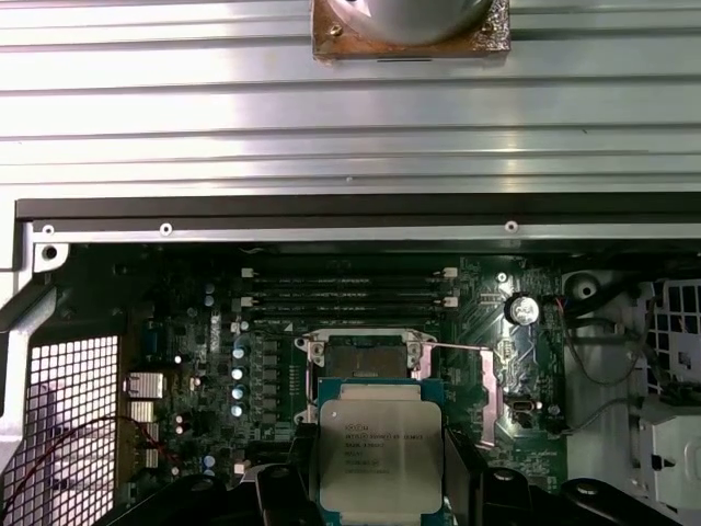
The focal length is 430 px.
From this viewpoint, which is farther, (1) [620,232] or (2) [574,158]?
(2) [574,158]

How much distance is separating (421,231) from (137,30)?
13.21 inches

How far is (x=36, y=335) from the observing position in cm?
20.6

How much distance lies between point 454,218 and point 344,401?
0.265ft

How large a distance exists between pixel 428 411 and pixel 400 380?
1.5 cm

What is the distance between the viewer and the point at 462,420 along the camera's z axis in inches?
12.14

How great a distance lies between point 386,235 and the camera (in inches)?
6.74

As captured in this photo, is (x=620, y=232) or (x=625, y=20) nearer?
(x=620, y=232)

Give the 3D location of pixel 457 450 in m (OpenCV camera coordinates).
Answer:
(0.031, 0.054, 0.127)

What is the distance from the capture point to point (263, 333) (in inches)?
12.49

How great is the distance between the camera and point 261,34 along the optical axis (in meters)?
0.35

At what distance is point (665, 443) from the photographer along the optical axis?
0.23 m

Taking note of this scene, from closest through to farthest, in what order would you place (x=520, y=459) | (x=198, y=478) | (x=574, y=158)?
(x=198, y=478)
(x=520, y=459)
(x=574, y=158)

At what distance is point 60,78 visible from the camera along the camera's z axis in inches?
14.13

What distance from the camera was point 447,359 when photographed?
312mm

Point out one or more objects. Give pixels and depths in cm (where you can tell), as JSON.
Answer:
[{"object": "silver strip", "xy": [492, 397]}, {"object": "cpu", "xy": [381, 452], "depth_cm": 14.8}]

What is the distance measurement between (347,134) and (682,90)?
0.27 metres

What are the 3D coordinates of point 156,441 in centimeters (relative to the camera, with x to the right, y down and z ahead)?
(-13.6, 12.1, 30.0)
